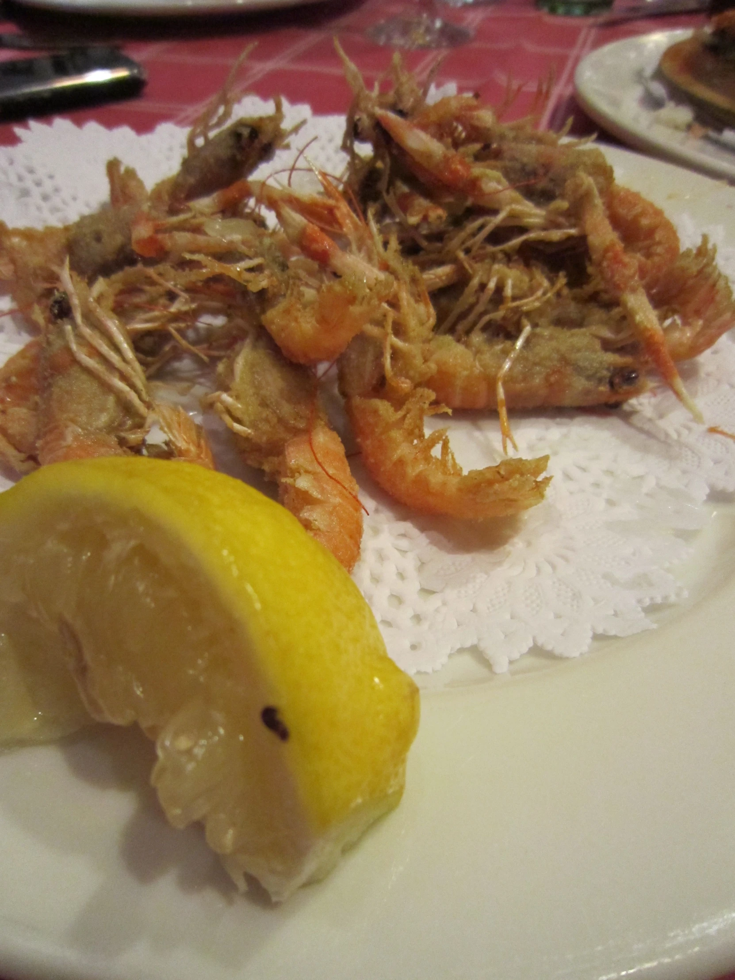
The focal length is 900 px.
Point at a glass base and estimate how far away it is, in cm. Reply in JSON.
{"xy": [419, 32], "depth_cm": 56.9}
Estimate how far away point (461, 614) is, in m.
0.249
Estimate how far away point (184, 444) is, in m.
0.269
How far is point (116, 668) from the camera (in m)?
0.206
